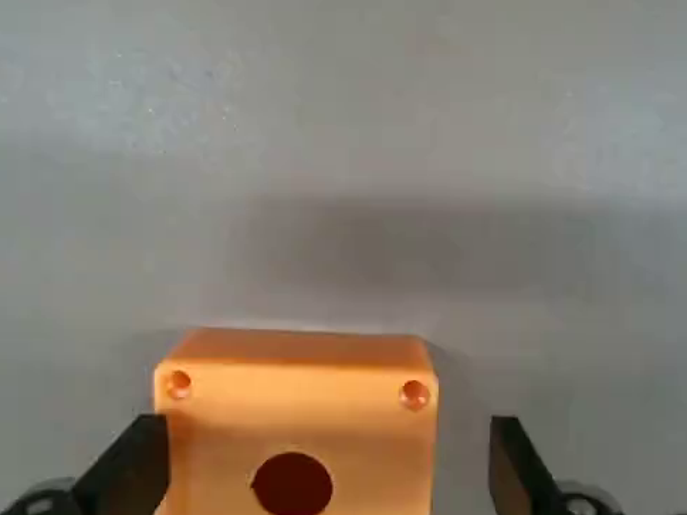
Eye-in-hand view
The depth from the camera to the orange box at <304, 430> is 15.0 centimeters.
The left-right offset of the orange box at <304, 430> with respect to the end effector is 0.7 centimeters left.
